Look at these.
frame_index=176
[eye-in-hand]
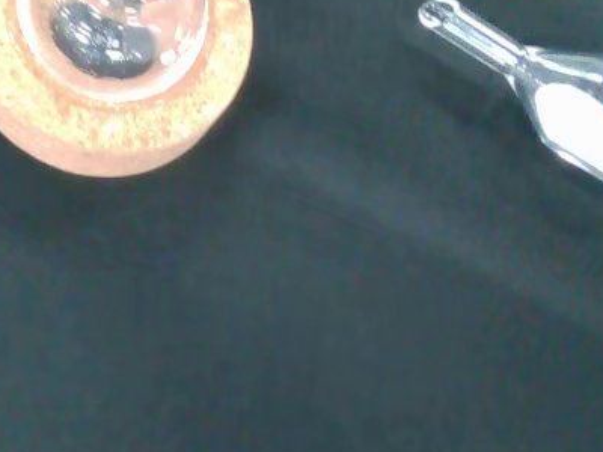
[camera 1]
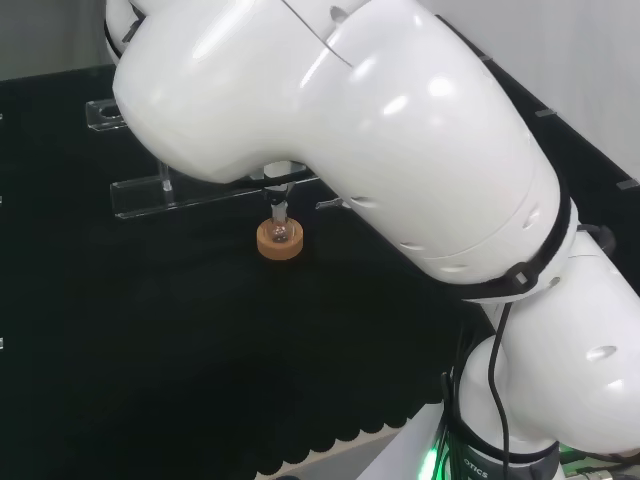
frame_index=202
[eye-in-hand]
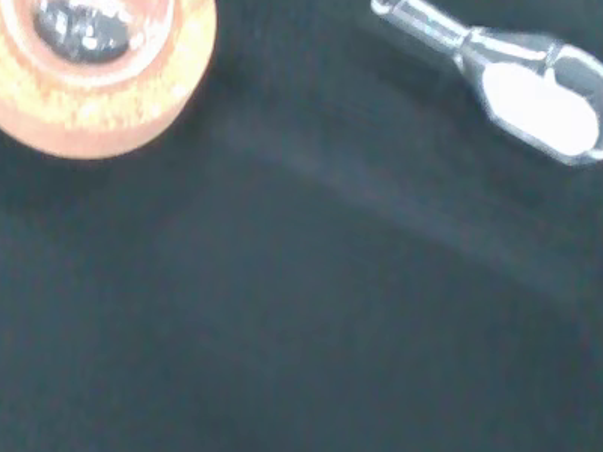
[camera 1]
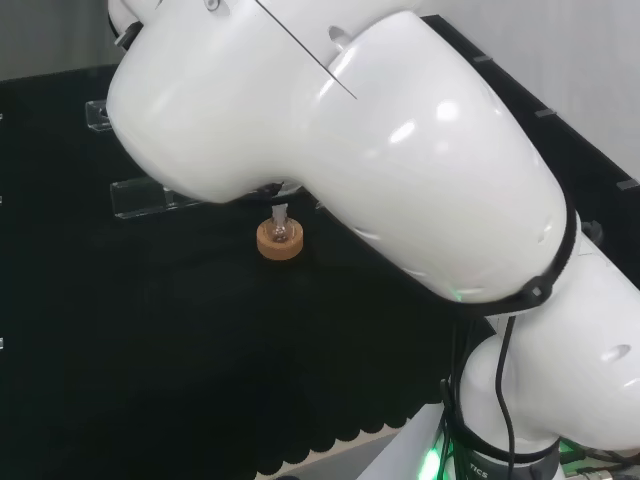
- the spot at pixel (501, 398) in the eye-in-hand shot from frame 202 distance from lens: 328 mm
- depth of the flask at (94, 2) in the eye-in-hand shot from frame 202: 263 mm
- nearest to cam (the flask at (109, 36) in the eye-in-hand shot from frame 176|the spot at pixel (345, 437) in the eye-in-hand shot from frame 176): The flask at (109, 36) in the eye-in-hand shot from frame 176
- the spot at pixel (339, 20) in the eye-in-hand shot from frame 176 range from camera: 307 mm
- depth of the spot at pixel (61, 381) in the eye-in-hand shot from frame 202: 281 mm
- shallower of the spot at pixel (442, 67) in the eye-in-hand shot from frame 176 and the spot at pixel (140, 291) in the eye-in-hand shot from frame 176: The spot at pixel (140, 291) in the eye-in-hand shot from frame 176
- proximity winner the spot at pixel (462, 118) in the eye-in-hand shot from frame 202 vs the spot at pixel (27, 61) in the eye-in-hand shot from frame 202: The spot at pixel (27, 61) in the eye-in-hand shot from frame 202
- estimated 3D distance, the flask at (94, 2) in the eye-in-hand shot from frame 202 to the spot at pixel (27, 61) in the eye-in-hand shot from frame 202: 27 mm
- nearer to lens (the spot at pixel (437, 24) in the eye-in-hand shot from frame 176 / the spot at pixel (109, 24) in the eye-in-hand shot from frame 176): The spot at pixel (109, 24) in the eye-in-hand shot from frame 176
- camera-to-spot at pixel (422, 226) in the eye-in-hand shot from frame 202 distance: 333 mm
